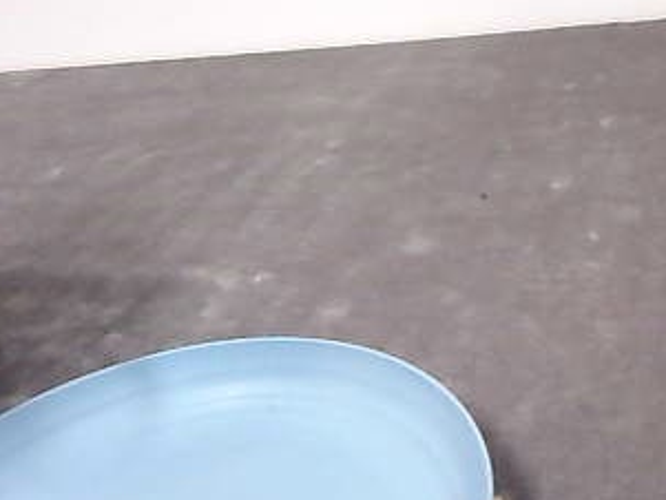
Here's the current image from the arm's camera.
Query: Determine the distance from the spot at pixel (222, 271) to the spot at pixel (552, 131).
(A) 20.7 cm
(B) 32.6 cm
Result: (A)
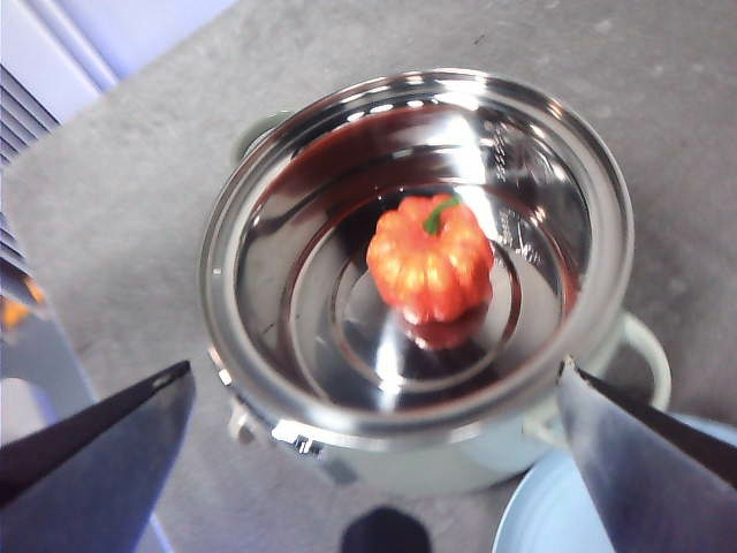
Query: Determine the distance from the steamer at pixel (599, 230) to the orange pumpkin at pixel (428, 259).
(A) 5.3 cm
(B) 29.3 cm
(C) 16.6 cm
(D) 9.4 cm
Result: (D)
